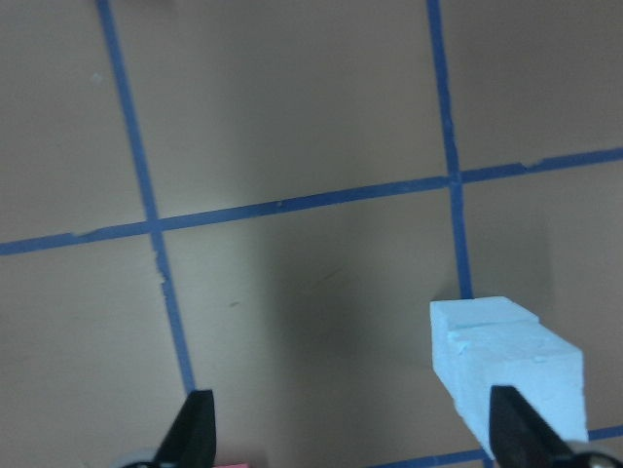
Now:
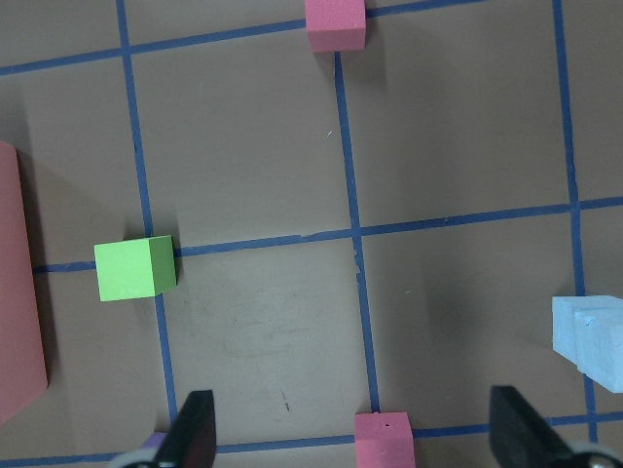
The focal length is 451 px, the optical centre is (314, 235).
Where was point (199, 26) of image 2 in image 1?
out of view
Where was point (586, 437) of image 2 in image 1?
hidden
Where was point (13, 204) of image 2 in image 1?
out of view
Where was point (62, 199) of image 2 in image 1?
out of view
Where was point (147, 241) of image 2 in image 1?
out of view
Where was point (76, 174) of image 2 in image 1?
out of view
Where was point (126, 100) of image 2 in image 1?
out of view
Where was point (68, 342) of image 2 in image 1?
out of view
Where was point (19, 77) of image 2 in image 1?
out of view
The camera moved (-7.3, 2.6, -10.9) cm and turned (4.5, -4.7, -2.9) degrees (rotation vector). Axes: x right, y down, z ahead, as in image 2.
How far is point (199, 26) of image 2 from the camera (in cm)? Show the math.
In image 1: out of view, so can't triangulate
Depth ~ 51.3 cm
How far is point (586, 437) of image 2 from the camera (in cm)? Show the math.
In image 1: hidden, so can't triangulate
Depth ~ 50.5 cm
